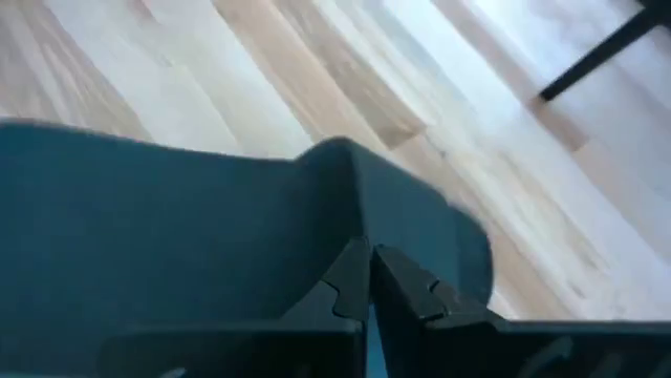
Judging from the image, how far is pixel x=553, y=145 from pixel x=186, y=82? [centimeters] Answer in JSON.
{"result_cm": 29.2}
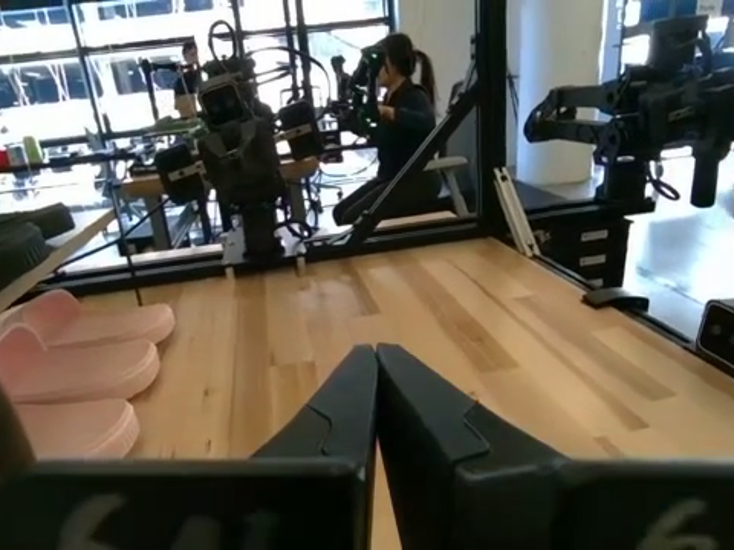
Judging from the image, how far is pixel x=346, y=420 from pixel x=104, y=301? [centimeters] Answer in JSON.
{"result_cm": 71.1}
